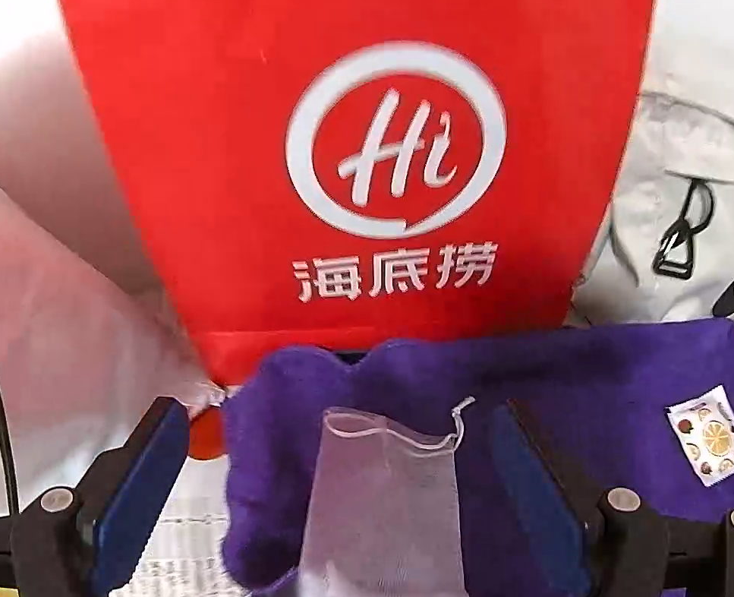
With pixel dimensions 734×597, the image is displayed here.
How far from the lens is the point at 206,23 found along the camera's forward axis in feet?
0.403

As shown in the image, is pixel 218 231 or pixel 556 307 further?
pixel 556 307

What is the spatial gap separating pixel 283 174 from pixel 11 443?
0.163 meters

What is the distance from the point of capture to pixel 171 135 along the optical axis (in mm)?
151

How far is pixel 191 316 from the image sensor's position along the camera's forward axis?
22.8cm

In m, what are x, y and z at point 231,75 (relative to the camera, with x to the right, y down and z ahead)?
(-0.045, -0.074, 0.138)

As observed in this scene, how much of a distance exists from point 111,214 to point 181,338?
10.0 centimetres

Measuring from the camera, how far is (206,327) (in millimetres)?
235

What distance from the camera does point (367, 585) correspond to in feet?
0.509

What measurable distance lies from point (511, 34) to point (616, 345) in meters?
0.204

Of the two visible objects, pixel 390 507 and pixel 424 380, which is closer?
pixel 390 507

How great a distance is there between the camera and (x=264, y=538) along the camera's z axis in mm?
179

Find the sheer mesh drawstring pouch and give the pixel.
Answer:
[385, 514]

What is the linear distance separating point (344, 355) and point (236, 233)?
3.87 inches

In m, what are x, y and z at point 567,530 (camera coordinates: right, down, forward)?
(0.036, 0.041, 0.070)

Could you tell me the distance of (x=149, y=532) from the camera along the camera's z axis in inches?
3.12

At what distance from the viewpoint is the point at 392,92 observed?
0.150m
